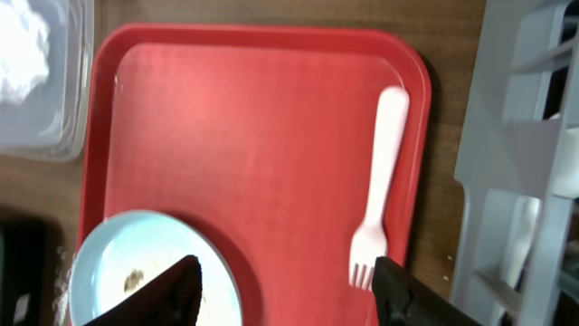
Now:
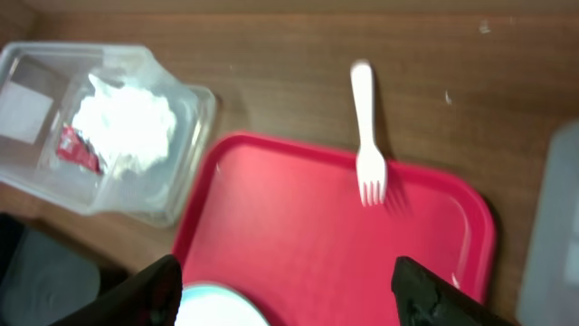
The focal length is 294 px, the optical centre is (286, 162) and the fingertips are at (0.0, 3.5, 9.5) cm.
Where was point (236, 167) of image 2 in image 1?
[137, 73]
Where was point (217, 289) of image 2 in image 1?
[147, 215]
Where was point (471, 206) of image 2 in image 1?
[407, 65]
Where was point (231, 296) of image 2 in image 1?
[163, 220]
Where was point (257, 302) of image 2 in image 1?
[196, 223]
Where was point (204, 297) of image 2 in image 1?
[135, 227]
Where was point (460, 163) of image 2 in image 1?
[394, 20]
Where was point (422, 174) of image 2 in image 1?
[351, 36]
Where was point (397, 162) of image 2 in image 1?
[322, 29]
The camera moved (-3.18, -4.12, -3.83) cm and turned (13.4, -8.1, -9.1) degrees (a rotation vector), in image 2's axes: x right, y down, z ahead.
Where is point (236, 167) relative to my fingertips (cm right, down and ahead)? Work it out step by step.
Match in image 1: (137, 73)
Lens distortion: small
Corrected for the turn = (137, 73) rotated by (-13.4, 8.1, 9.1) degrees = (200, 130)
Disparity in y = 130 - 167 = -37 px
Pixels from centre = 130 - 162 = -32 px
Depth = (focal length * move down - pixels from centre * move ahead) / disparity = (294 * (-4.12) - (-32) * (-3.83)) / (-37) = (-1211.28 - 122.56) / (-37) = -1333.84 / (-37) = 36.0 cm
Right of the camera = (x - centre x) * depth / focal length = (236 - 286) * 36.0 / 294 = -6.1 cm
Down from the camera = (y - centre y) * depth / focal length = (167 - 162) * 36.0 / 294 = 0.6 cm
Offset = (right, down, depth) - fingertips = (-6.1, 0.6, 36.0) - (0.0, 3.5, 9.5) = (-6.1, -2.9, 26.5) cm
If I closed now, would that point be between the fingertips? no
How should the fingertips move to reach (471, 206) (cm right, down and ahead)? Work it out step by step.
Match in image 1: (407, 65)
Lens distortion: small
Corrected for the turn = (407, 65) rotated by (-13.4, 8.1, 9.1) degrees = (462, 156)
Disparity in y = 156 - 206 = -50 px
Pixels from centre = 156 - 162 = -6 px
Depth = (focal length * move down - pixels from centre * move ahead) / disparity = (294 * (-4.12) - (-6) * (-3.83)) / (-50) = (-1211.28 - 22.98) / (-50) = -1234.26 / (-50) = 24.7 cm
Right of the camera = (x - centre x) * depth / focal length = (471 - 286) * 24.7 / 294 = 15.5 cm
Down from the camera = (y - centre y) * depth / focal length = (206 - 162) * 24.7 / 294 = 3.7 cm
Offset = (right, down, depth) - fingertips = (15.5, 3.7, 24.7) - (0.0, 3.5, 9.5) = (15.5, 0.2, 15.2) cm
If I closed now, would that point be between the fingertips? no
